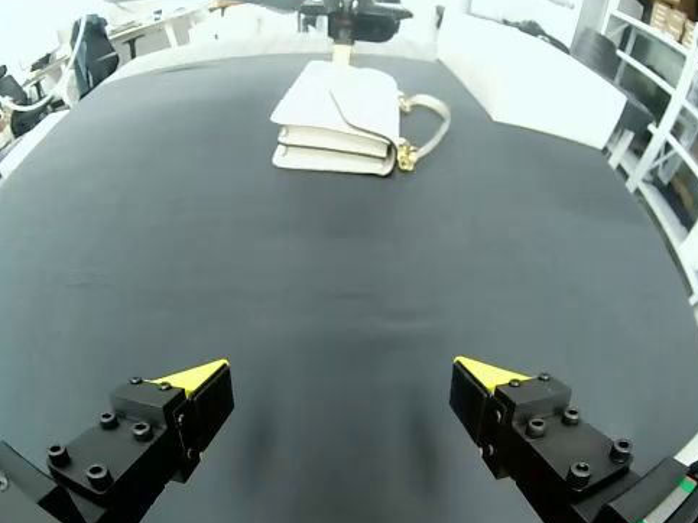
[request] At what distance from the camera does the surface at (230, 450) appear?
[reply] 16 centimeters.
[request] The surface at (571, 87) is how far from the camera?
[reply] 37 centimeters.
[request] Of the surface at (263, 142) and the surface at (354, 198), which is a longer way from the camera?
[reply] The surface at (263, 142).
[request] Is it the case that the surface at (187, 304) is closer to the camera than the surface at (418, 228)? Reply YES or NO.
[reply] YES.
[request] Estimate the camera's range to the surface at (96, 374).
[reply] 17 centimeters.
